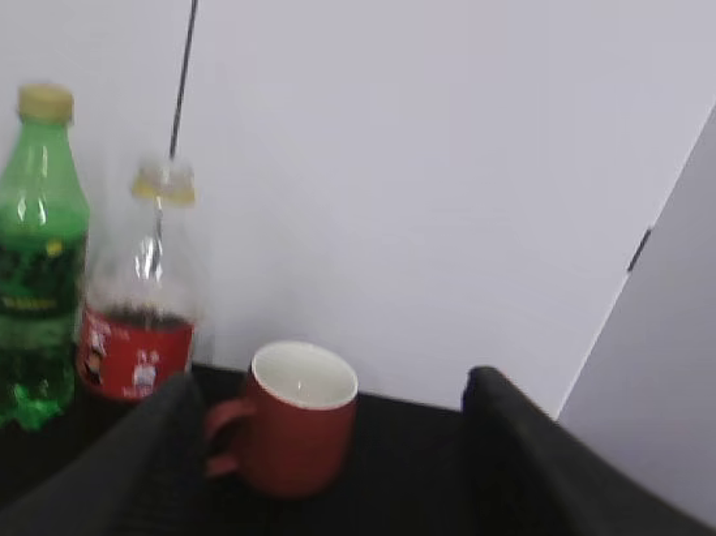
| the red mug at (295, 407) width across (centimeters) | 8.7 |
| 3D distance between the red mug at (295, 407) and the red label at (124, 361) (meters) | 0.107 |
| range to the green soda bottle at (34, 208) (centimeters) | 39.6 |
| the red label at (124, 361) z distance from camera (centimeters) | 36.7 |
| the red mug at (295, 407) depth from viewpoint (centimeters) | 40.5 |
